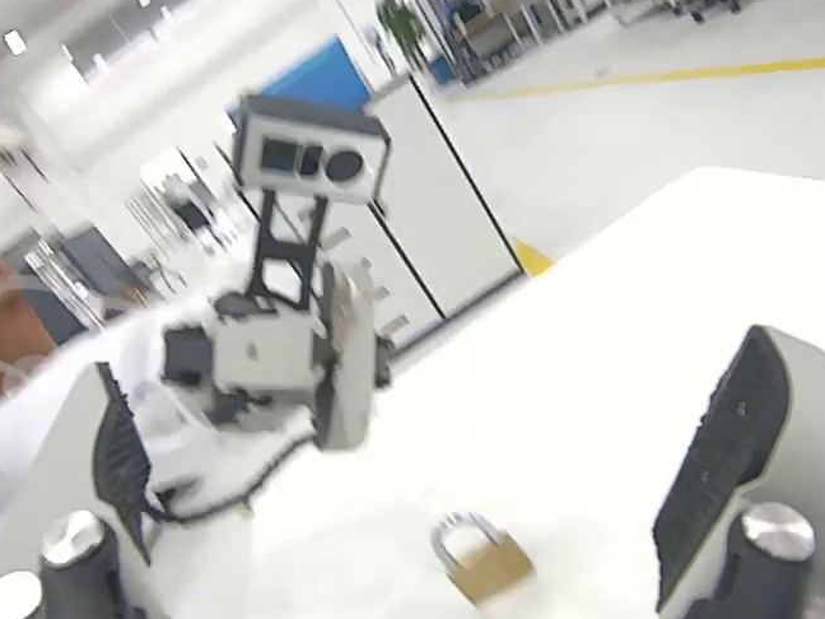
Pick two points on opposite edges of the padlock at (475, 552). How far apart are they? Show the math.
Physical size: about 4.2 cm
Opposite edges: (446, 570), (508, 534)
Apparent size = sqrt((508 - 446)^2 + (570 - 534)^2) = 72 px
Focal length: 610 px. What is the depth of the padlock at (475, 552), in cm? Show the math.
Depth = focal length * physical size / apparent size = 610 * 4.2 / 72 = 35.6 cm
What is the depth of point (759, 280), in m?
0.442
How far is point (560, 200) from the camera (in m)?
2.872
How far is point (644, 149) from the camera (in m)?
2.824
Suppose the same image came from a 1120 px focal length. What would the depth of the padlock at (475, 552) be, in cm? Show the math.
Depth = focal length * physical size / apparent size = 1120 * 4.2 / 72 = 65.3 cm
